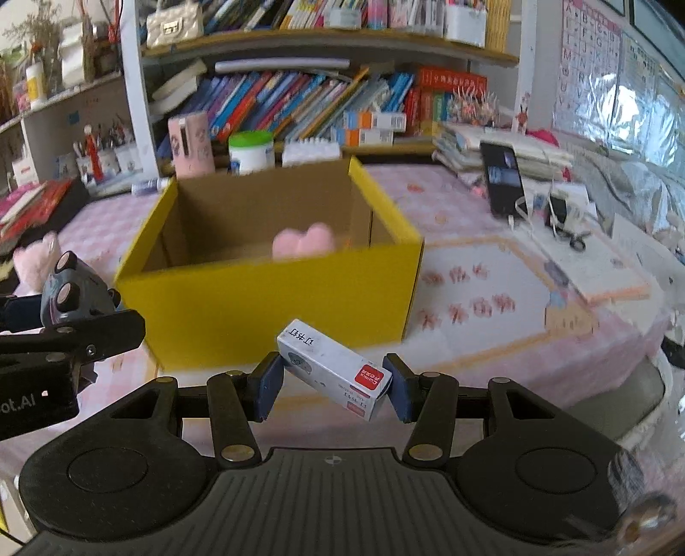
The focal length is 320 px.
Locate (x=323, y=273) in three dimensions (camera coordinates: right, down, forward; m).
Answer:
(-0.005, -0.007, 0.236)

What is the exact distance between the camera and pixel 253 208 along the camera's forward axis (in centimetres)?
41.4

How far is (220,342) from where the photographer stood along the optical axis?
0.862 ft

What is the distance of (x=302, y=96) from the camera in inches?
26.52

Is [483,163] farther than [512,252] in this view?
Yes

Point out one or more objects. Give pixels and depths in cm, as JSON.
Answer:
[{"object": "pink plush", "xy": [304, 242], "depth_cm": 36.7}, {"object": "toy truck", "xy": [71, 295], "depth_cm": 9.0}, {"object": "phone", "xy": [503, 178], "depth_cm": 51.1}]

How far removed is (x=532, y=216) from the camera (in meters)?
0.514

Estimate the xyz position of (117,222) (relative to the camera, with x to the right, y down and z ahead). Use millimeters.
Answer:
(-428, -124, 535)

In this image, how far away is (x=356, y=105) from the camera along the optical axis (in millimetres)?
706

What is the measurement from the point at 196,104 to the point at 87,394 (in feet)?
2.205

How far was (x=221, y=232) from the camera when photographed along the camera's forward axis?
425 mm

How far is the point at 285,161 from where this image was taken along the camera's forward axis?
629 mm

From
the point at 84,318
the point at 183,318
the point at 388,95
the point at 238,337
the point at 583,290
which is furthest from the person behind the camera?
the point at 388,95

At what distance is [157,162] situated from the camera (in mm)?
626

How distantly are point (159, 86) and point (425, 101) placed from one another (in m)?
0.691

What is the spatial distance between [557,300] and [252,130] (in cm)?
72.5

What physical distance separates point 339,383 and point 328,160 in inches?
13.35

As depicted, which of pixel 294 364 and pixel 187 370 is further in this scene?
pixel 187 370
